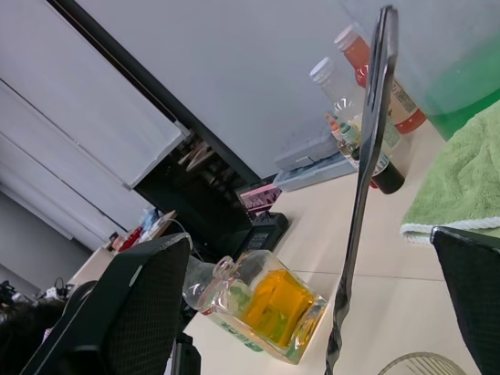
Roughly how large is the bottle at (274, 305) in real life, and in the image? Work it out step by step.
True size ≈ 14.8 cm
Endpoints: (212, 268), (314, 329)
Apparent size = √((314 − 212)² + (329 − 268)²) = 119 px
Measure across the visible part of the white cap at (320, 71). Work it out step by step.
True size ≈ 3.8 cm
Endpoints: (312, 80), (331, 61)
Apparent size = √((331 − 312)² + (80 − 61)²) = 27 px
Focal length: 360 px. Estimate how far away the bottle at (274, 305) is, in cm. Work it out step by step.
Depth = focal length × true size ÷ apparent size = 360 × 14.8 ÷ 119 = 44.8 cm
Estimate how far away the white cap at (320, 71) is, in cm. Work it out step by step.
Depth = focal length × true size ÷ apparent size = 360 × 3.8 ÷ 27 = 50.7 cm
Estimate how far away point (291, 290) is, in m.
0.436
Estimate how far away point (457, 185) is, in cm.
40.6
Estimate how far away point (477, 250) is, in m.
0.081
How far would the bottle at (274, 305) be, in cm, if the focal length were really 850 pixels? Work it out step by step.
Depth = focal length × true size ÷ apparent size = 850 × 14.8 ÷ 119 = 105.7 cm
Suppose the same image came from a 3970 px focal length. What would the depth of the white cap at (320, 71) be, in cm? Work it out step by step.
Depth = focal length × true size ÷ apparent size = 3970 × 3.8 ÷ 27 = 558.7 cm
